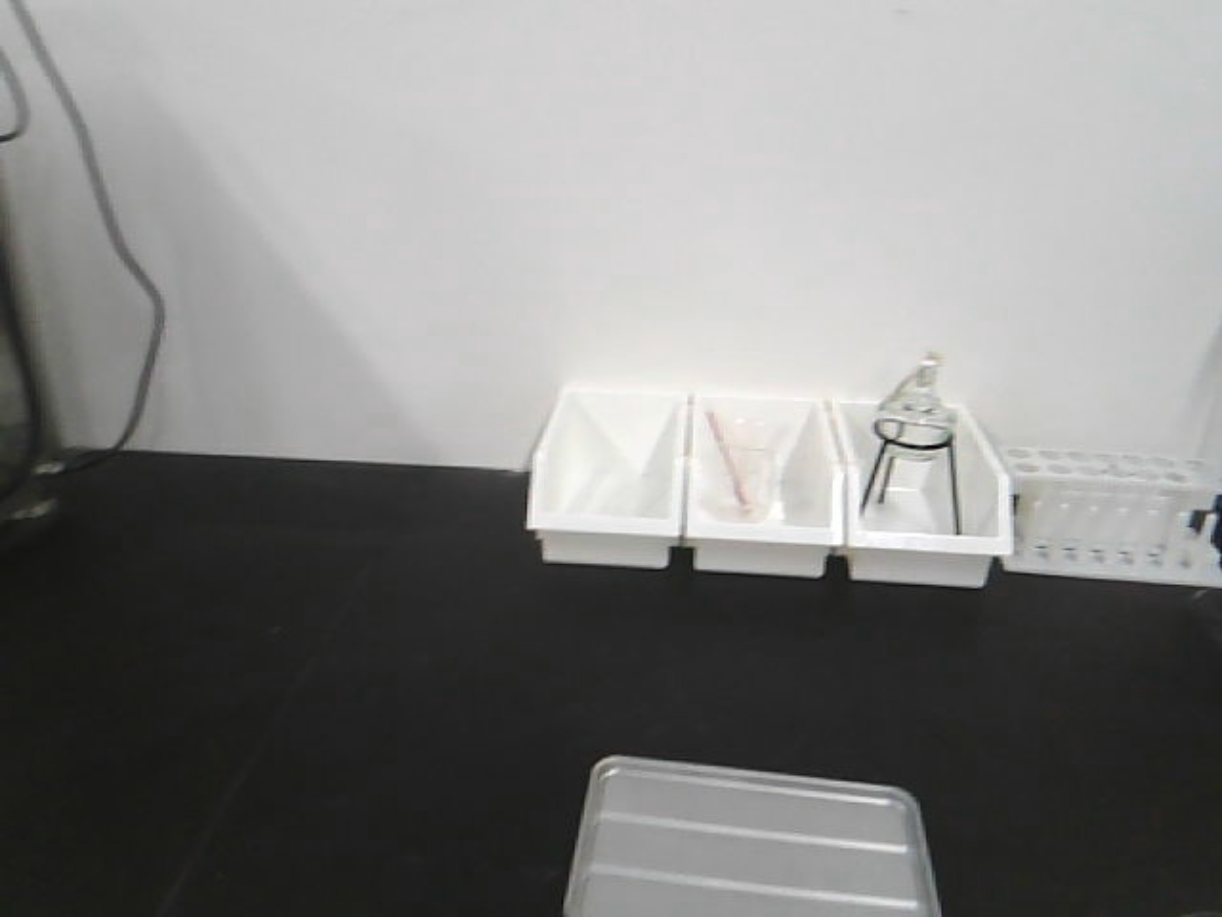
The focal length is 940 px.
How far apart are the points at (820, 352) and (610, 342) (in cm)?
24.6
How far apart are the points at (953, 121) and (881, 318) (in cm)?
21.7
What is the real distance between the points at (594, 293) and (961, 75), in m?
0.448
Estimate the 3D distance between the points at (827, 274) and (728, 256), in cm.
11.2
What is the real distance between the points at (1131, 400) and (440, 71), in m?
0.858
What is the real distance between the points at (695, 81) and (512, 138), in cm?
20.9
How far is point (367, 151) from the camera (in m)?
1.068
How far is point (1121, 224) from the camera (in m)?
0.994
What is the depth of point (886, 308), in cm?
106.1
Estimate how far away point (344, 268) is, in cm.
112.7
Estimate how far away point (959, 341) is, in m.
1.072
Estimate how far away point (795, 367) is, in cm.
109.6
